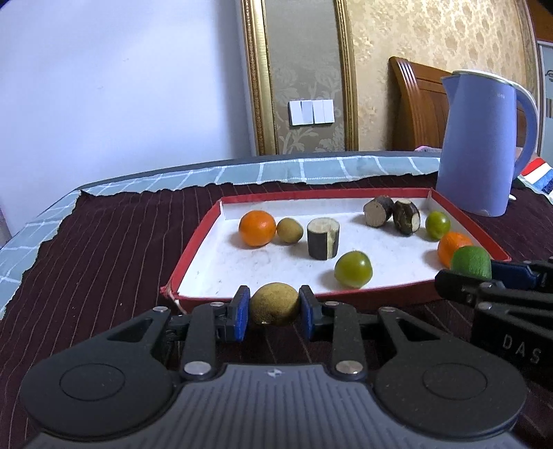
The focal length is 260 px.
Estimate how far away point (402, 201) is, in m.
0.286
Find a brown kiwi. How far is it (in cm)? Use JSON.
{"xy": [274, 304], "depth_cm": 13.4}
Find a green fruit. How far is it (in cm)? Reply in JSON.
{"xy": [471, 263], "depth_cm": 12.9}
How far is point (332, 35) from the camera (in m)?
0.740
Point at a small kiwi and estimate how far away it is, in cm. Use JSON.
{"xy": [289, 230], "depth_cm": 28.9}
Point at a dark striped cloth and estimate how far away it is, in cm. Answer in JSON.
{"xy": [104, 242], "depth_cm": 34.1}
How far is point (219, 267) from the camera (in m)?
0.267
